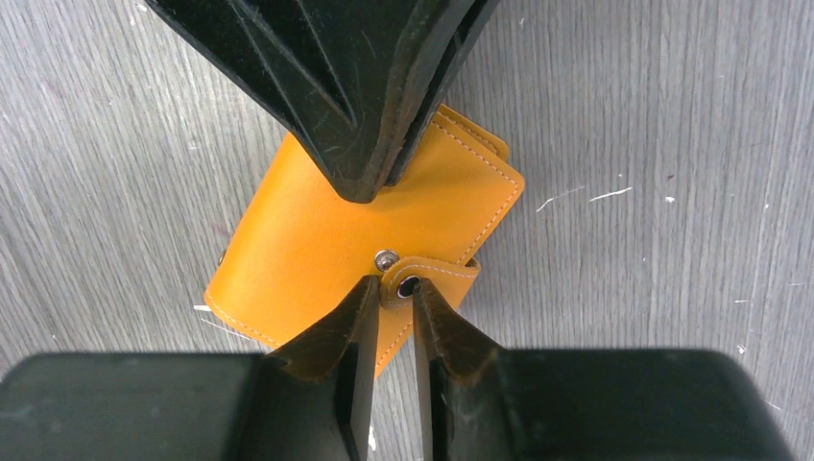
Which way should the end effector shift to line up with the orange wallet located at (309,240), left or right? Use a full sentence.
The lateral correction needed for the orange wallet is to the left.
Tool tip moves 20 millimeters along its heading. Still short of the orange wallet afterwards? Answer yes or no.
No.
